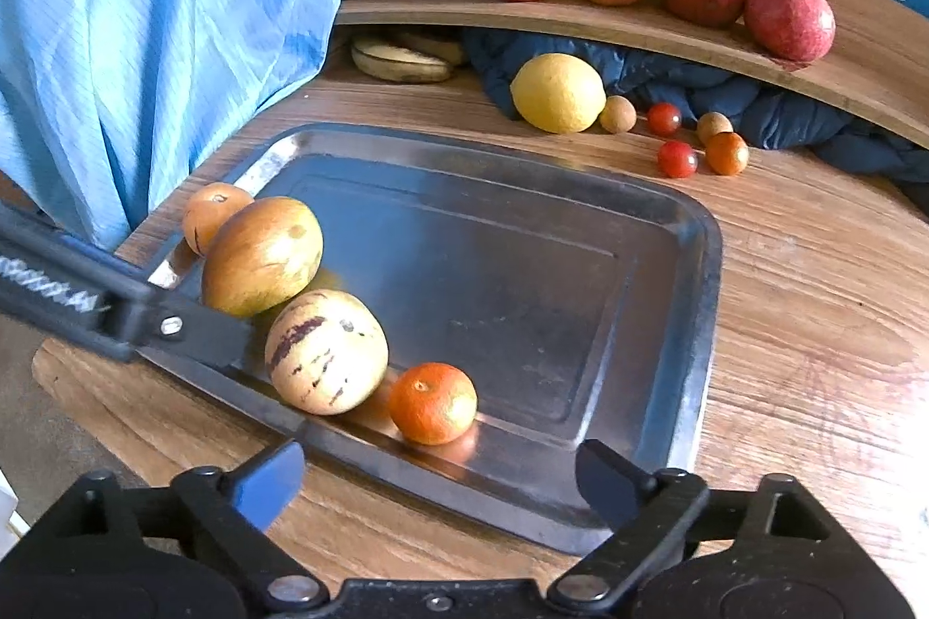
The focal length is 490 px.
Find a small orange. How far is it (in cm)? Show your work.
Pixel: (431, 403)
Edges: (395, 426), (471, 380)
Apparent span = √((471 - 395)² + (426 - 380)²) = 89 px
Physical span ≈ 3.3 cm
Distance = focal length · physical span / apparent span = 490 · 3.3 / 89 = 18.2 cm
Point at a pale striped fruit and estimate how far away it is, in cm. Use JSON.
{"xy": [325, 351], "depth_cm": 17.7}
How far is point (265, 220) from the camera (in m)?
0.214
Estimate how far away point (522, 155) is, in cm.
27.6
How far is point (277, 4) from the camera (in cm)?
32.3
